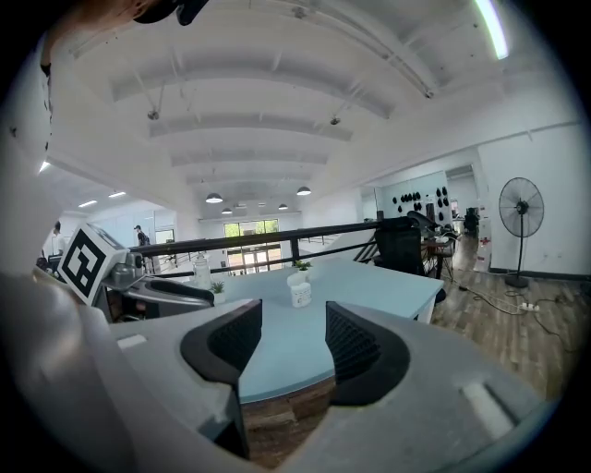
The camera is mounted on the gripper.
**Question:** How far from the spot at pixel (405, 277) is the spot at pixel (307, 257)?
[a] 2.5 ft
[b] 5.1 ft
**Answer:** a

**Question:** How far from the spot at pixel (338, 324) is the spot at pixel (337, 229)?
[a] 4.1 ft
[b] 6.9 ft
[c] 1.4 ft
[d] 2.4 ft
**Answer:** a

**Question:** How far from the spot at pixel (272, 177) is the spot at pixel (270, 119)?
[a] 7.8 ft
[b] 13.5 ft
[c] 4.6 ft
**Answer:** a

